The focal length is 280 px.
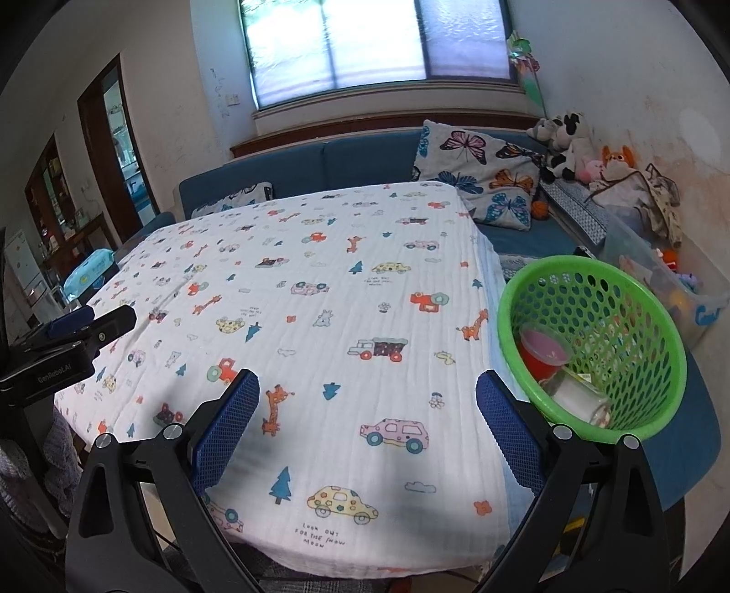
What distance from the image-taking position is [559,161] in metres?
0.947

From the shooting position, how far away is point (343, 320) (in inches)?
12.05

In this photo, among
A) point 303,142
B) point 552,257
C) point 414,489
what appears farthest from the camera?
point 303,142

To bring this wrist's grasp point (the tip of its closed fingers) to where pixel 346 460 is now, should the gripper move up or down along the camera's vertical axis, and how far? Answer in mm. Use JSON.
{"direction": "down", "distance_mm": 88}

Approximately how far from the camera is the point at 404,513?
14.7 centimetres

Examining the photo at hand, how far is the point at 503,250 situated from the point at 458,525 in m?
0.929

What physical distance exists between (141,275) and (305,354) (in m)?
0.547

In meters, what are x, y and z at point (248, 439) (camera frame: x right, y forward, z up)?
(-0.103, 0.205, -0.125)

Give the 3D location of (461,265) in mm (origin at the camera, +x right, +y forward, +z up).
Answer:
(122, 351, 38)

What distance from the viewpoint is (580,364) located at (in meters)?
0.375

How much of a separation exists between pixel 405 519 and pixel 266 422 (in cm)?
14.2

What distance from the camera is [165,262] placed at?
533mm

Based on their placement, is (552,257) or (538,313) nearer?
(552,257)

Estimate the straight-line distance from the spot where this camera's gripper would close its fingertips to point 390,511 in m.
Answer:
0.115

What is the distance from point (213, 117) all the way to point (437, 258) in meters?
1.802

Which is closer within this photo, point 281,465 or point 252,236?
point 281,465

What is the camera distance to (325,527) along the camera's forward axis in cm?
14.4

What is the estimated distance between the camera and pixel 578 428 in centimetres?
15.9

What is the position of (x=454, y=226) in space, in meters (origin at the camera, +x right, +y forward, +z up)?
(0.144, 0.441, 0.113)

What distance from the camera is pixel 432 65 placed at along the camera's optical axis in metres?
1.476

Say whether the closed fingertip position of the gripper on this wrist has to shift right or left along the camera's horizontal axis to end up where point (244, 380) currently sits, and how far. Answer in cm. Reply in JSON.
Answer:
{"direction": "left", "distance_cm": 4.8}

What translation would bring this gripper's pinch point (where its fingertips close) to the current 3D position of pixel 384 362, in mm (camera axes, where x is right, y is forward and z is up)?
(15, 126, -26)

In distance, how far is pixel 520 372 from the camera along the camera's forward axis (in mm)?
215

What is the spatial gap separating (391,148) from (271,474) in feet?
4.414

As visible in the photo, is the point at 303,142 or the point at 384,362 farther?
the point at 303,142

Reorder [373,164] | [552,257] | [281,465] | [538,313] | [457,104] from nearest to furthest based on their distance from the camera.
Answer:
[281,465]
[552,257]
[538,313]
[373,164]
[457,104]

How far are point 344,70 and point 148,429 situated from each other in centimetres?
225.6
